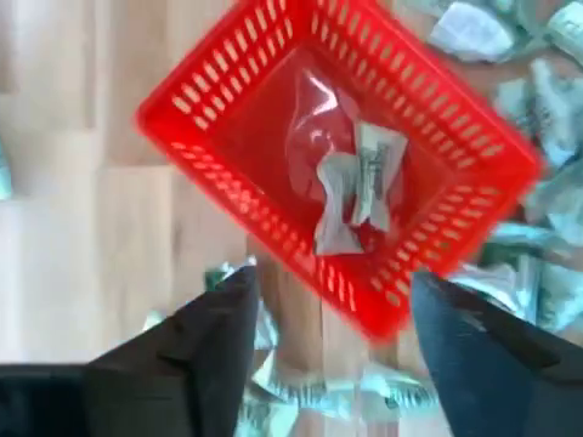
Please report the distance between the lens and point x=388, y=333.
It's about 167 millimetres away.
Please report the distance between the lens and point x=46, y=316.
It's about 227 millimetres away.
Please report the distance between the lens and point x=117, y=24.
It's about 221 millimetres away.
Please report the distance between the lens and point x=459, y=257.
It's about 170 millimetres away.
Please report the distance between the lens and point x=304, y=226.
It's about 215 millimetres away.
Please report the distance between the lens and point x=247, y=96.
It's about 215 millimetres away.
